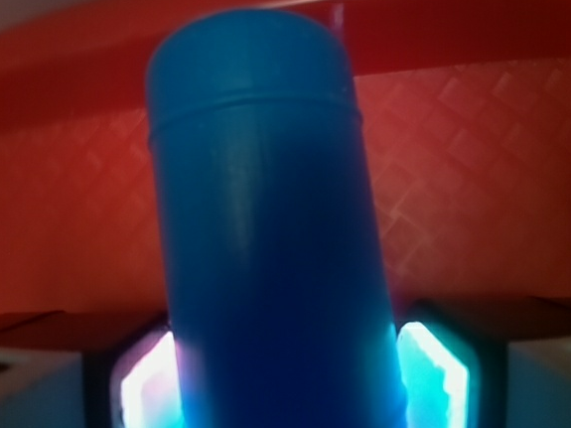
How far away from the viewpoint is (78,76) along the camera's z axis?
0.081 metres

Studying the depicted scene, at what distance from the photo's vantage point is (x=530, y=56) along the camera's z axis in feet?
0.245

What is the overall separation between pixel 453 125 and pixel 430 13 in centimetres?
2.6

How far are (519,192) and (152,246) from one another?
95 millimetres

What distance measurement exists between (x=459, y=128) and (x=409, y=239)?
0.095 ft

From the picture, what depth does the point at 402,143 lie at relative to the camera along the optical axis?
7.8 cm

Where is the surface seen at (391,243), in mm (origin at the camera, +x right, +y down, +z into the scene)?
(26, 7, 81)

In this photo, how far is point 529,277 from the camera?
0.256 ft

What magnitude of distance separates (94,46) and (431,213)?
94 millimetres

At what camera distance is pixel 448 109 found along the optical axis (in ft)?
0.248

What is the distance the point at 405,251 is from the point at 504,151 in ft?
0.113

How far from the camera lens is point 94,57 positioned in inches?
3.12

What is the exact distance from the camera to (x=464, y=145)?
7.8 centimetres

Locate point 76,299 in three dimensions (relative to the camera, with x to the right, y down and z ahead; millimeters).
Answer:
(-58, 24, 88)

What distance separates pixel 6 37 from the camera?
8.1 centimetres

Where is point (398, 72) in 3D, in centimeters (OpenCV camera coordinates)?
(2.7, -3.3, 7.6)

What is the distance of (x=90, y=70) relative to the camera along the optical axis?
80 mm

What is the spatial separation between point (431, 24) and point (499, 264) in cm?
6.0
